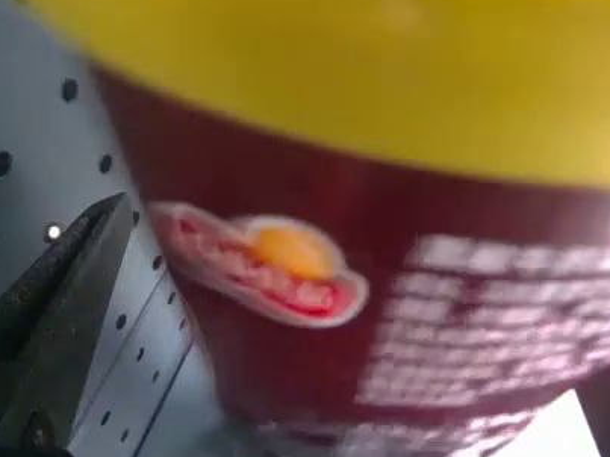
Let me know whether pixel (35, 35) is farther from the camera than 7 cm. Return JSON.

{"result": true}

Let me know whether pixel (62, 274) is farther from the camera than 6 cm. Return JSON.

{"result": true}

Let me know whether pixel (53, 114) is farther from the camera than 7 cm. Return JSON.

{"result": true}

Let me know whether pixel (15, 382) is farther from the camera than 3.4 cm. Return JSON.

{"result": true}

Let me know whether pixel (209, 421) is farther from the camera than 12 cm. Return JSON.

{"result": true}

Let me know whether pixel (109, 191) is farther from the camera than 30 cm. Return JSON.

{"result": false}

